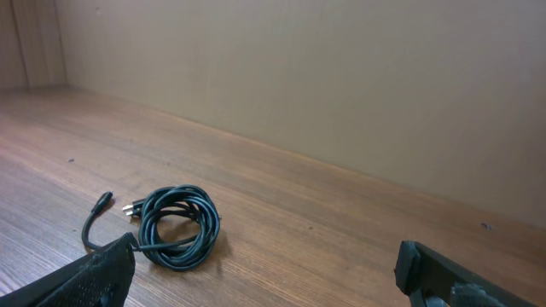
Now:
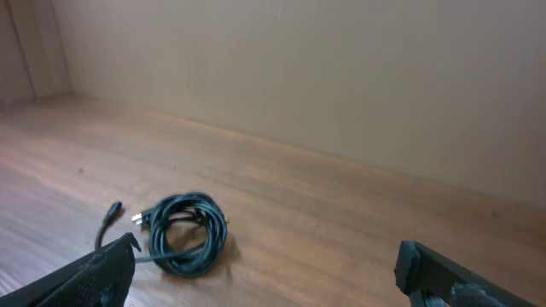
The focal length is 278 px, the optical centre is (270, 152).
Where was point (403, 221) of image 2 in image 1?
[396, 227]
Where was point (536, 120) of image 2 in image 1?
[525, 135]
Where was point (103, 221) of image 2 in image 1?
[92, 210]
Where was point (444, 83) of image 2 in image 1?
[439, 95]
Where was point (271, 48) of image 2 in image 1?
[272, 51]
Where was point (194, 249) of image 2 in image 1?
[185, 242]
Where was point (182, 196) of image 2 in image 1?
[175, 188]
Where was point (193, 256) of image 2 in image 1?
[183, 249]
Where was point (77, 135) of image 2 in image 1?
[69, 126]
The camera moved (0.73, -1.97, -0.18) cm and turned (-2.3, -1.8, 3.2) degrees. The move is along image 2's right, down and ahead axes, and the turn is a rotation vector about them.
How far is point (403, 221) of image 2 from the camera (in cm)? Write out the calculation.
Match in image 1: (396, 227)
Lens distortion: small
With the camera's turn undone = (396, 227) rotated by (2.3, 1.8, -3.2) degrees = (409, 209)
Disparity in y = 209 - 221 = -12 px
Pixels from centre = 209 - 152 = 57 px
Depth = (focal length · move down - pixels from centre · move ahead) / disparity = (278 · (-1.97) - 57 · (-0.18)) / (-12) = (-547.66 - (-10.26)) / (-12) = -537.4 / (-12) = 44.8 cm
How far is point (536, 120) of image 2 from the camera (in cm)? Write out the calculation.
Match in image 1: (525, 135)
Lens distortion: small
With the camera's turn undone = (525, 135) rotated by (2.3, 1.8, -3.2) degrees = (541, 108)
Disparity in y = 108 - 120 = -12 px
Pixels from centre = 108 - 152 = -44 px
Depth = (focal length · move down - pixels from centre · move ahead) / disparity = (278 · (-1.97) - (-44) · (-0.18)) / (-12) = (-547.66 - 7.92) / (-12) = -555.58 / (-12) = 46.3 cm
